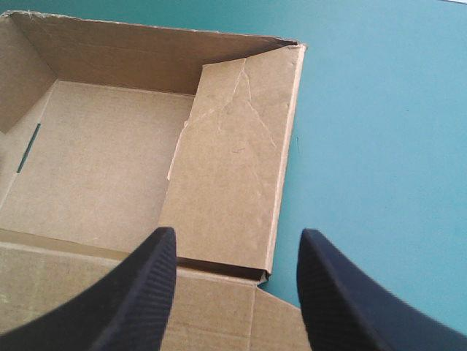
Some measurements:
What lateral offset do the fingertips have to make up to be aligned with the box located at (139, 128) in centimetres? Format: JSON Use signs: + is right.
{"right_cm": -9.9}
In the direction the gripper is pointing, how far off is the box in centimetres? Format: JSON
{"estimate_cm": 25.7}
